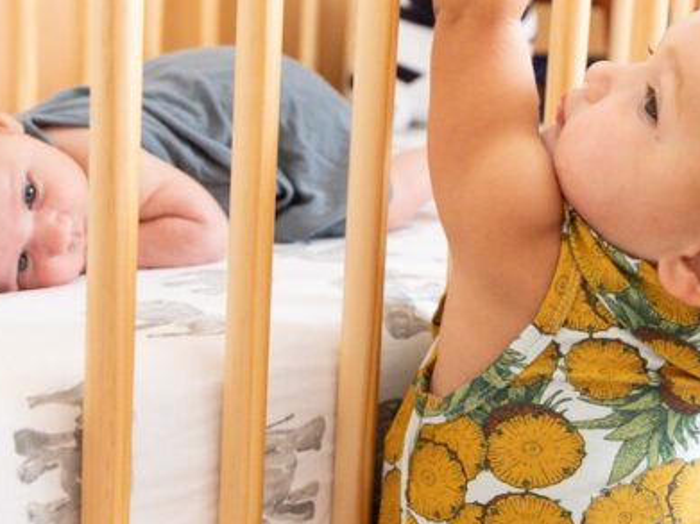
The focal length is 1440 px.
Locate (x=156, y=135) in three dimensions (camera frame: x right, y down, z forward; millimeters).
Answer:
(-151, -99, 1114)

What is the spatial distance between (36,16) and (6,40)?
90 millimetres

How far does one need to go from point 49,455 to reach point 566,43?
36 centimetres

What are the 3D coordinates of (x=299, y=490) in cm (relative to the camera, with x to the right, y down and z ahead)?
(-3, 12, 80)

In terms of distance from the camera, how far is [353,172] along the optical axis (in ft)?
2.35

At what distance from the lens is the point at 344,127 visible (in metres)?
1.17

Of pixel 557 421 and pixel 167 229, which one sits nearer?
pixel 557 421

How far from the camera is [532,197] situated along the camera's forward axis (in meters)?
0.70

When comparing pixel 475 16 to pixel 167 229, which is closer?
pixel 475 16

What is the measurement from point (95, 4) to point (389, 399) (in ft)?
1.16

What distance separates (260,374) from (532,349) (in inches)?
5.4

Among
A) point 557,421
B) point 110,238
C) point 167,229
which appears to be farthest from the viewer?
point 167,229

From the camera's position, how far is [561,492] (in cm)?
73

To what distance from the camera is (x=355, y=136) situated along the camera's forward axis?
0.71 metres

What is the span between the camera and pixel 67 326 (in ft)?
2.53

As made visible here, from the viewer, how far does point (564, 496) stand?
730 mm

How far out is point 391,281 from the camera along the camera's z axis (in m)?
0.94

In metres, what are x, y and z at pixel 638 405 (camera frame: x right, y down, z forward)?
(0.14, 0.07, 0.72)

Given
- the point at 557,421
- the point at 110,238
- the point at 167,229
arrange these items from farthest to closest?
the point at 167,229 > the point at 557,421 > the point at 110,238

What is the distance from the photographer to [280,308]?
85 cm

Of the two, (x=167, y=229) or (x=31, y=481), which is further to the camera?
(x=167, y=229)

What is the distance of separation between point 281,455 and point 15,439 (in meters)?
0.17

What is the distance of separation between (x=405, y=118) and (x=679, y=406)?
0.88 metres
